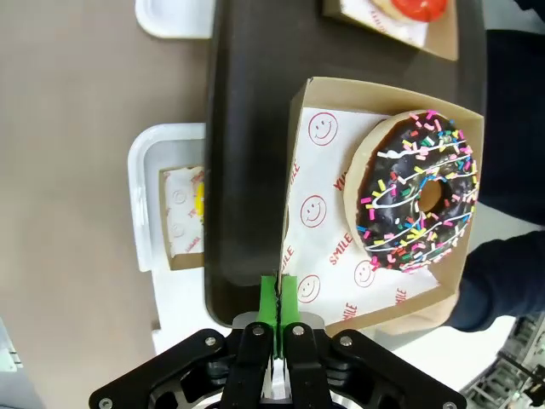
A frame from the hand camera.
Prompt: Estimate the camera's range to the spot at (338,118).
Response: 16.1 centimeters

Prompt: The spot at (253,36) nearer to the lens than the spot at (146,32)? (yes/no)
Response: Yes

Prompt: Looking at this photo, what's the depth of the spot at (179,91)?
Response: 35.1 centimeters

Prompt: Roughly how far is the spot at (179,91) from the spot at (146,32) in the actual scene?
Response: 9.0 centimeters

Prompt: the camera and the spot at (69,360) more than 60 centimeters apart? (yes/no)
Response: No

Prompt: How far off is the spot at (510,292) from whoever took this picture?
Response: 29.7 centimeters

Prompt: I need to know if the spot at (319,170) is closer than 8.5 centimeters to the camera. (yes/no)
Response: No

